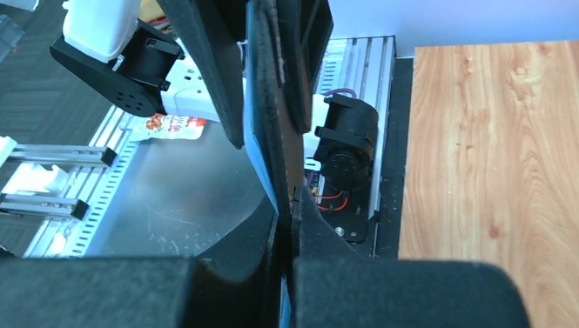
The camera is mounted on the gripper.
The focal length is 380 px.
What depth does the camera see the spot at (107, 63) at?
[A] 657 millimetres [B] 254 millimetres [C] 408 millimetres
[C]
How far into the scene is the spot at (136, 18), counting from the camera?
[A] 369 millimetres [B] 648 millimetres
[A]
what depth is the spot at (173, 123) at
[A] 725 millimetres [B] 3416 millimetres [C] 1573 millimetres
[A]
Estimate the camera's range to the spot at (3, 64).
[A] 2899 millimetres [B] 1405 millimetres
[A]
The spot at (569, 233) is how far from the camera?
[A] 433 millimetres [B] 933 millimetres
[A]
